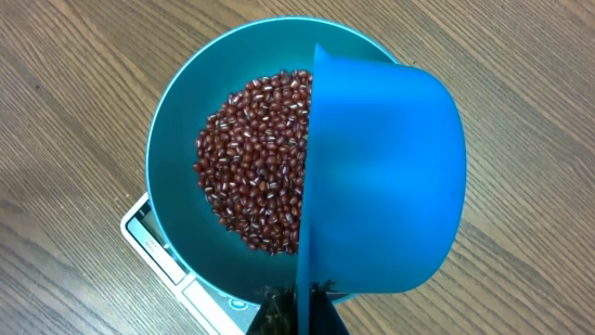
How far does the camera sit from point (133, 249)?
30.8 centimeters.
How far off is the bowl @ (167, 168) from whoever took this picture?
21.9 centimeters.
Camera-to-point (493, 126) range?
28.8 centimeters.
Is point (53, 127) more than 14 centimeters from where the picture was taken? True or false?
True.
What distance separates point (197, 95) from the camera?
22.7 centimeters.
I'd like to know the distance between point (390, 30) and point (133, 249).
29.2 centimeters.
